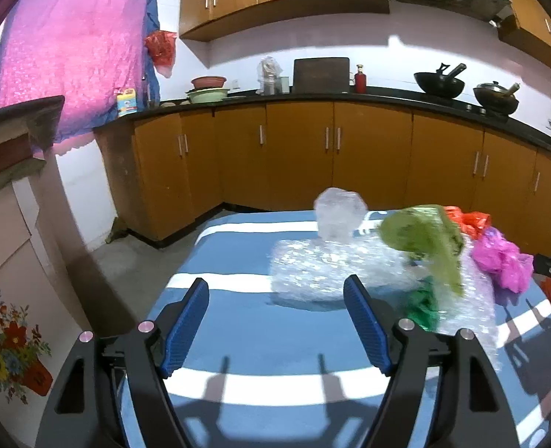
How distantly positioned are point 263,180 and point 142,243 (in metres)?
0.888

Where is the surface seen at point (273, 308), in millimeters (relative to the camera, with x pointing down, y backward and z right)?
(89, -229, -2)

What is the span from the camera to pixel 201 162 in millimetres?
1309

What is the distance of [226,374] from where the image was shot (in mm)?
160

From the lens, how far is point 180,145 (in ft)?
3.742

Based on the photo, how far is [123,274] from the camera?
1039 mm

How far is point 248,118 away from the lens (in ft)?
3.923

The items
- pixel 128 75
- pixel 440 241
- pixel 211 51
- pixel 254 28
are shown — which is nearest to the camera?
pixel 440 241

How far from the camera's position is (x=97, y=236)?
125.8cm

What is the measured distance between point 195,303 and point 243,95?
1988mm

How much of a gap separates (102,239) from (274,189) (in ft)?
4.232

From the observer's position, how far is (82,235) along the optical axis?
1145mm

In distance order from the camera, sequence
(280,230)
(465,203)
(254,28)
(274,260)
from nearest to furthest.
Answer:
(274,260)
(280,230)
(465,203)
(254,28)

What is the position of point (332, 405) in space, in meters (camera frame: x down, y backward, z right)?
(0.141, -0.131, 0.044)

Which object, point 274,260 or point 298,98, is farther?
point 298,98

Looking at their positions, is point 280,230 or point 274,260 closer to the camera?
point 274,260

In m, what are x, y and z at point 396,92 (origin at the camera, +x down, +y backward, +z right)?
(-0.868, -1.170, 0.800)

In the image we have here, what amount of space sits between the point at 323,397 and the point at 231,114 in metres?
1.385

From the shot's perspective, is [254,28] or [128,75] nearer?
[128,75]

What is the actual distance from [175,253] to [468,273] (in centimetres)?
130.4

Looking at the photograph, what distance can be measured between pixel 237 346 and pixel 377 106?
1.053 m

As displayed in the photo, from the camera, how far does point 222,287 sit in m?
0.260

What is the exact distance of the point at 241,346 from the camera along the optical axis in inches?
7.40
